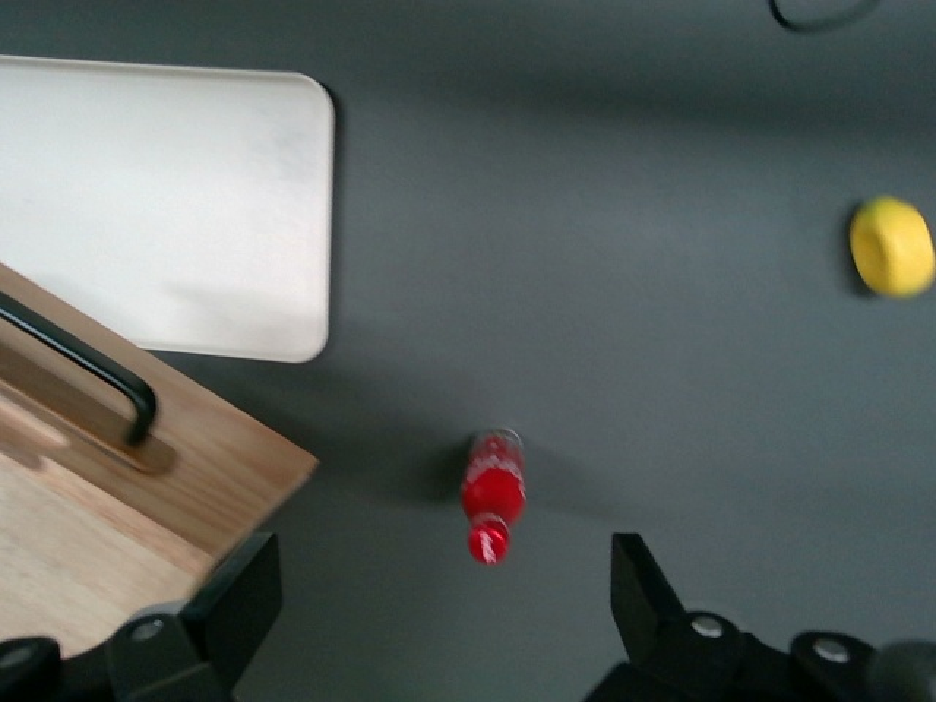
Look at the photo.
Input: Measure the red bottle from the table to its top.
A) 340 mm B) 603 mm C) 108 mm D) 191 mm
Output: D)
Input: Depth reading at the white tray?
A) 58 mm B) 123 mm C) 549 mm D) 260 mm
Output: C)
